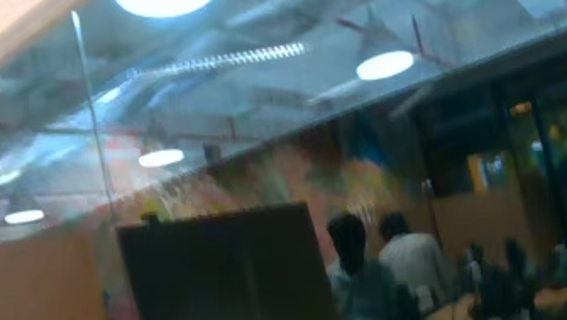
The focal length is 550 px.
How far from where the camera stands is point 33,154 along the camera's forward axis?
5.790ft

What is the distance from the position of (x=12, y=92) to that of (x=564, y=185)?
1.398 metres

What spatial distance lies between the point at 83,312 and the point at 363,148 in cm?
70.0

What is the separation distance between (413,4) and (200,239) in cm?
63.1

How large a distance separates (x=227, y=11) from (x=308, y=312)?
0.669 metres

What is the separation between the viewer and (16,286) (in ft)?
3.609

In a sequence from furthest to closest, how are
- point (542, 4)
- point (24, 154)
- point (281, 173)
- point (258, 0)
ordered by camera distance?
point (24, 154) → point (258, 0) → point (281, 173) → point (542, 4)

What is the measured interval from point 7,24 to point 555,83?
1.152 m

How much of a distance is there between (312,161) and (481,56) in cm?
36.2

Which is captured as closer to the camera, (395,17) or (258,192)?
(395,17)

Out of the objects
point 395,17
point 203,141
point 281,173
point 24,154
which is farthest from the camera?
point 24,154

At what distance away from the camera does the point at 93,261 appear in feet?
4.103

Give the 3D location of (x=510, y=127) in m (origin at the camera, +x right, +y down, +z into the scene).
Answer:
(0.350, -0.049, 0.824)

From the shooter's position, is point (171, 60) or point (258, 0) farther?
point (171, 60)

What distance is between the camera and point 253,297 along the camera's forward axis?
1.093 m

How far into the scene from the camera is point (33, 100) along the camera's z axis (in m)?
1.608

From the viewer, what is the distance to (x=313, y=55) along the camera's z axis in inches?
44.49

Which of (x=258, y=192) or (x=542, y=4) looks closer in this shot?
(x=542, y=4)

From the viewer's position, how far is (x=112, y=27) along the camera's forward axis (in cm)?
130.0

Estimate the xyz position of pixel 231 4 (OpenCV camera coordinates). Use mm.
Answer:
(-112, -339, 1224)

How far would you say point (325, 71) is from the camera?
1.102 meters

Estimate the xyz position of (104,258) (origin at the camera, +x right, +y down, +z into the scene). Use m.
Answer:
(-0.406, 0.225, 1.273)

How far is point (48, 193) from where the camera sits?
5.642 feet
